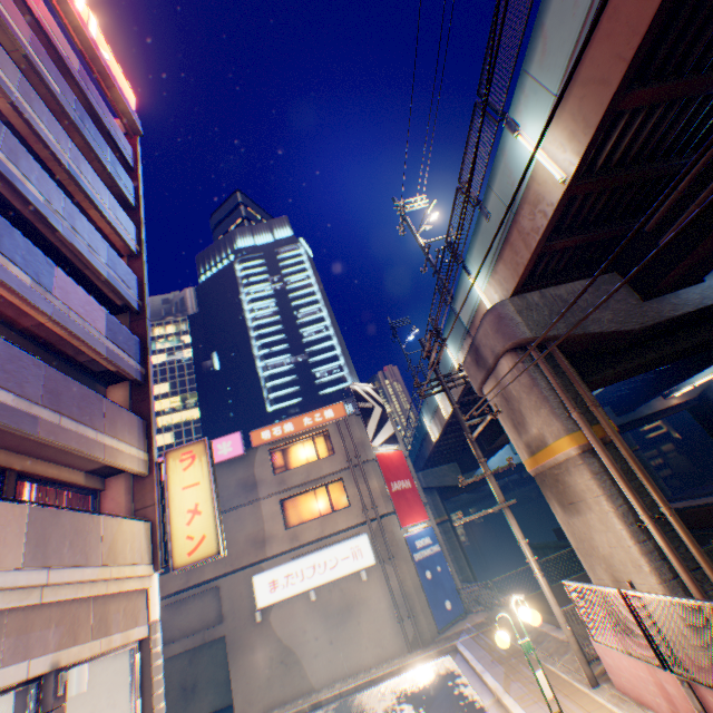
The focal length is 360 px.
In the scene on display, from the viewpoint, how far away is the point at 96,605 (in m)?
7.59

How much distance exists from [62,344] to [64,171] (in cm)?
637

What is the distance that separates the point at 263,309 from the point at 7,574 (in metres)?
57.8

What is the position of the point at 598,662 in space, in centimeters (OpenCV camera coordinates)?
(596, 753, 877)

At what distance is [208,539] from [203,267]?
65.9 m

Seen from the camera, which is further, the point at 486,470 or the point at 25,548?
the point at 486,470

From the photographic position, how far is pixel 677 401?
35.6 metres

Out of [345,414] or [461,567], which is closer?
[345,414]

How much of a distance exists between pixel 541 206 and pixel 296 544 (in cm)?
1852

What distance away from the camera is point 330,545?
18906mm

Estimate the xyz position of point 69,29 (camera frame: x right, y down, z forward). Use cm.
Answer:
(-1248, -1422, 1551)

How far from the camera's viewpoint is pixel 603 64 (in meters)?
6.14

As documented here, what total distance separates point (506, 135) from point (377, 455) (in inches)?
669

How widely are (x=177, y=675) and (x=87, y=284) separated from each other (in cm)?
2166

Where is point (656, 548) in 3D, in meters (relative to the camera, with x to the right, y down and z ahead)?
(6.80, 4.35, 8.08)

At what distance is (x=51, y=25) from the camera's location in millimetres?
13852

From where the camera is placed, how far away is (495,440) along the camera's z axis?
78.1ft

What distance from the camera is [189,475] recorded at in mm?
10656

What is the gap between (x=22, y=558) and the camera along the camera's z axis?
20.1 ft

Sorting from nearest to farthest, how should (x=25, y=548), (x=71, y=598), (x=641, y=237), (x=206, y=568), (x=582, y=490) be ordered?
(x=25, y=548) < (x=71, y=598) < (x=582, y=490) < (x=641, y=237) < (x=206, y=568)

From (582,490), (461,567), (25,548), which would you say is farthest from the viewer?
(461,567)

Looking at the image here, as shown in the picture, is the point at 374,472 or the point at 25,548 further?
the point at 374,472

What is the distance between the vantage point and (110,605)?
7.98m
